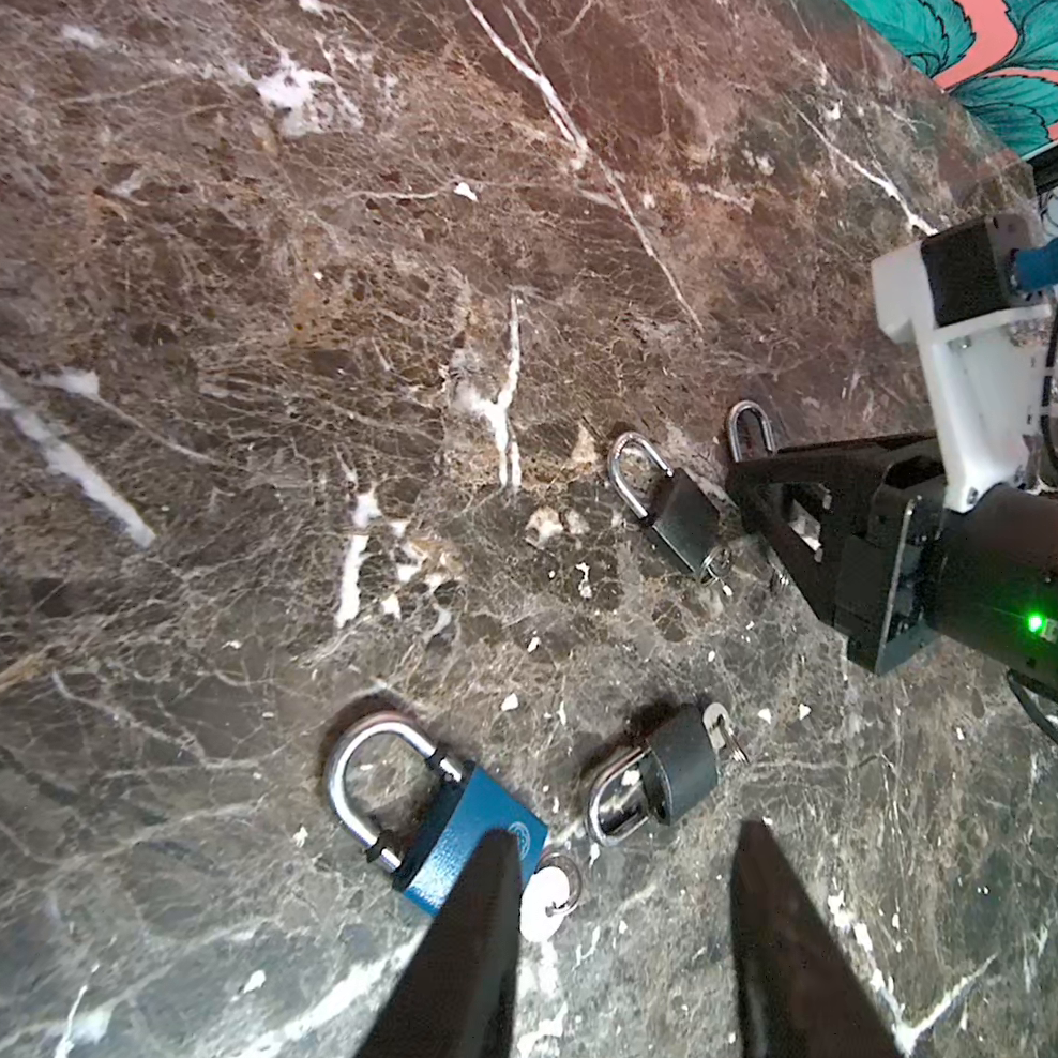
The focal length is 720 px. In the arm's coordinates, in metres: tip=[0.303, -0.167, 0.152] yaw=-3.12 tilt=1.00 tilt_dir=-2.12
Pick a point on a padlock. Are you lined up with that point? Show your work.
Padlock: pixel (462, 790)
Spot straight below the gripper: (277, 787)
Gap right in the image ≈ 0.050 m
Gap up in the image ≈ -0.003 m
Image right, in the arm's axes = (cos(yaw), sin(yaw)) = (cos(-3.12), sin(-3.12)) = (-1.000, -0.022)
Image up, in the arm's axes = (-sin(yaw), cos(yaw)) = (0.022, -1.000)
Move = gap right × image right + gap up × image up = 0.050 × (-1.000, -0.022) + (-0.003) × (0.022, -1.000) = (-0.050, 0.002) m
New position = tip + move = (0.303, -0.167) + (-0.050, 0.002) = (0.253, -0.165) m
Length of the move = √((-0.050)² + 0.002²) = 0.050 m
Lined up (within 0.02 m)? 0.050 ≥ 0.02, so no
